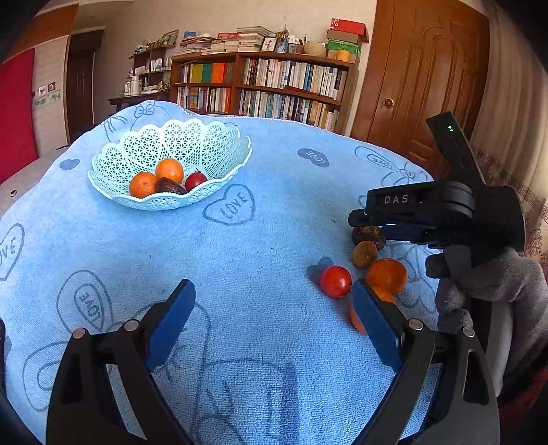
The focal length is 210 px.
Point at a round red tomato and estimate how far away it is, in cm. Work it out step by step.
Location: (336, 281)
Edges: (327, 295), (344, 267)
Apparent span = sqrt((344 - 327)^2 + (295 - 267)^2) = 33 px
Real span: about 2.7 cm
Depth = focal length * real span / apparent span = 210 * 2.7 / 33 = 17.2 cm
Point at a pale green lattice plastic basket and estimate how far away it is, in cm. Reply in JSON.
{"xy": [206, 144], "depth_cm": 31.0}
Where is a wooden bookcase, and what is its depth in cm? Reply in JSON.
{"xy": [260, 86], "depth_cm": 127.3}
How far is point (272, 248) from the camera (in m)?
0.204
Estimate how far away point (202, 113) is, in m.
1.595
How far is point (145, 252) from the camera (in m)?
0.170
